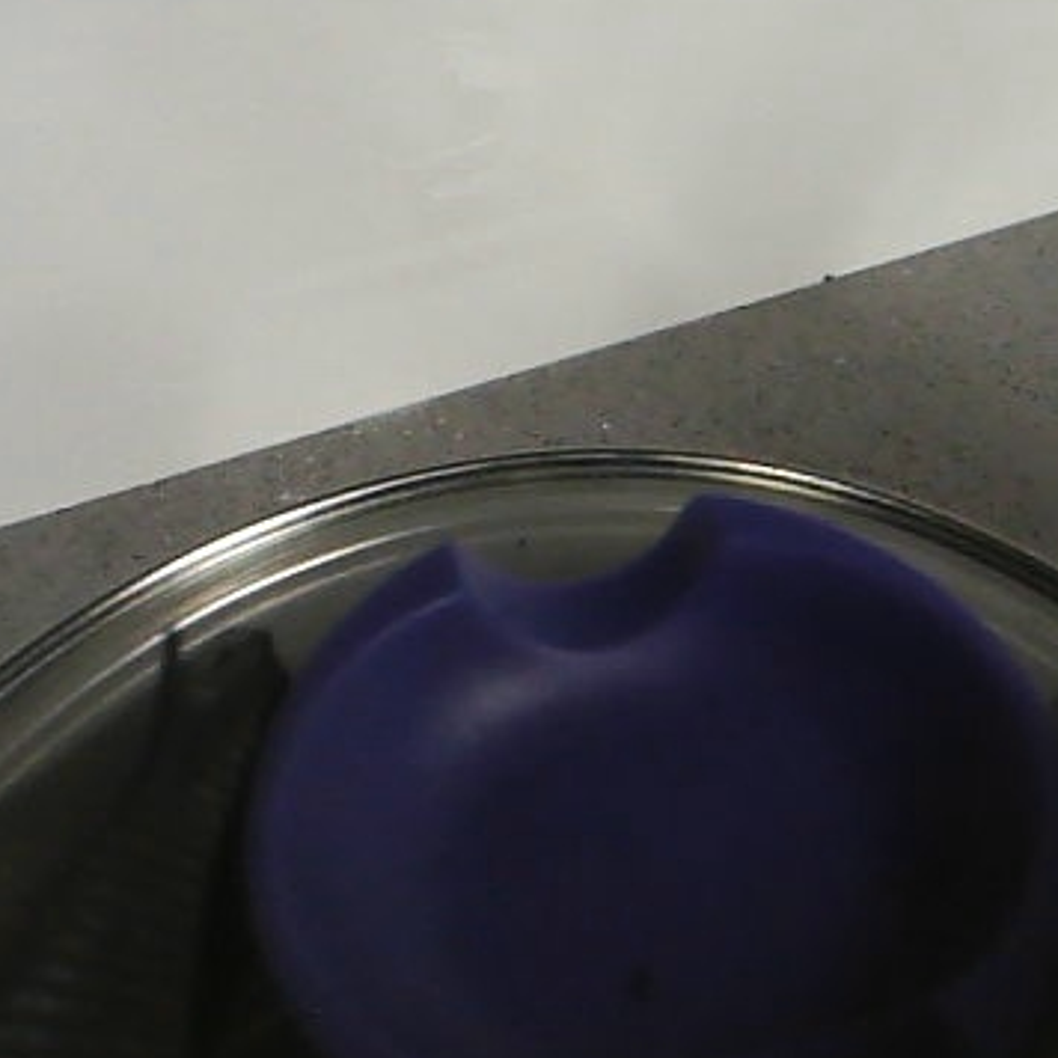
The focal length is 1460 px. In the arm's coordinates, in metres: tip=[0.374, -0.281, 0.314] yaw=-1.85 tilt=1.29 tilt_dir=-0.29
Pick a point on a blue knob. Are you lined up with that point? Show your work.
Blue knob: pixel (670, 833)
Going straight down, the gripper lands at: (721, 741)
Offset right in the picture: about -0.004 m
Offset up in the picture: about -0.012 m
Picture right, in the arm's axes = (cos(yaw), sin(yaw)) = (cos(-1.85), sin(-1.85)) = (-0.276, -0.961)
Picture up, in the arm's axes = (-sin(yaw), cos(yaw)) = (0.961, -0.276)
Move = offset right * picture right + offset up * picture up = -0.004 * (-0.276, -0.961) + (-0.012) * (0.961, -0.276) = (-0.010, 0.007) m
Goal = tip + move = (0.374, -0.281) + (-0.010, 0.007) = (0.364, -0.274) m
Distance to move = sqrt((-0.010)^2 + 0.007^2) = 0.012 m
Lined up (within 0.02 m)? 0.012 < 0.02, so yes
